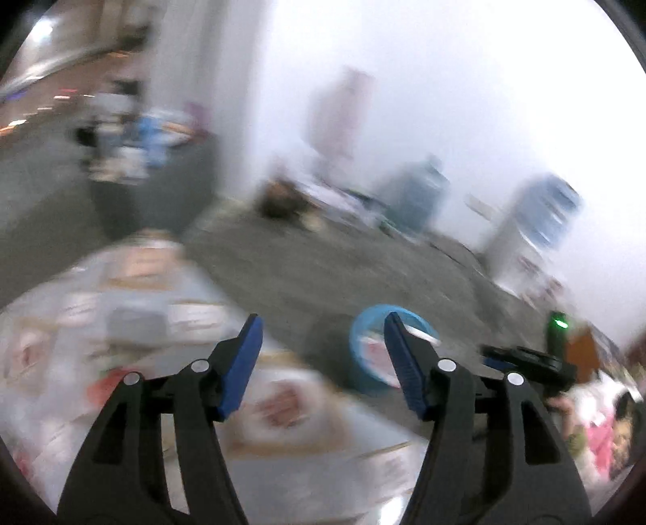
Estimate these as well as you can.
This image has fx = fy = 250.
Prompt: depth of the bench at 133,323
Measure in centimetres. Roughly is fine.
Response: 25

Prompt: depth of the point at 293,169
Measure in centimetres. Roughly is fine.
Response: 135

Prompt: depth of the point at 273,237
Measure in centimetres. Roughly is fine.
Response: 115

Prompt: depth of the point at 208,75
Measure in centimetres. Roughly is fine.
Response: 91

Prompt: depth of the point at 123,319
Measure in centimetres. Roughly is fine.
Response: 24

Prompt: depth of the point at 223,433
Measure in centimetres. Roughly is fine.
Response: 19

